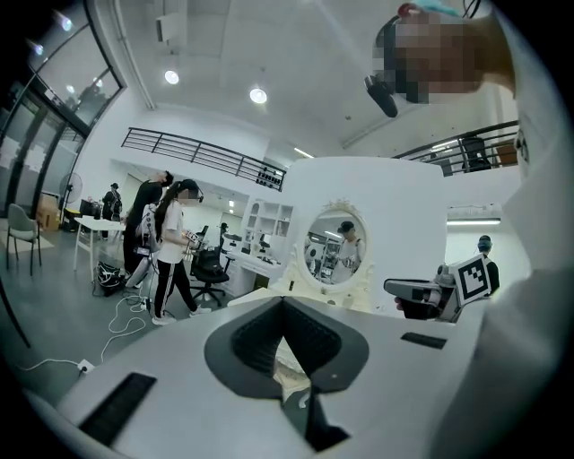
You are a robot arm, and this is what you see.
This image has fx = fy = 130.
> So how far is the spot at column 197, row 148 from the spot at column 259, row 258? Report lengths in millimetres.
My estimate is 3807 millimetres.
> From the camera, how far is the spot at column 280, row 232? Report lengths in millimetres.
That's 2490 millimetres.
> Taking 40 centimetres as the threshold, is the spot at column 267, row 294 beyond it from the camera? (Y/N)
Y.
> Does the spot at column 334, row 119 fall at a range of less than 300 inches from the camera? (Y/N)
Y.
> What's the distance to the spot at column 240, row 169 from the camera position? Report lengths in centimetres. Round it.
391 centimetres from the camera.
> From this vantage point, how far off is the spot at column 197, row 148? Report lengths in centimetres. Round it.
Roughly 330 centimetres.
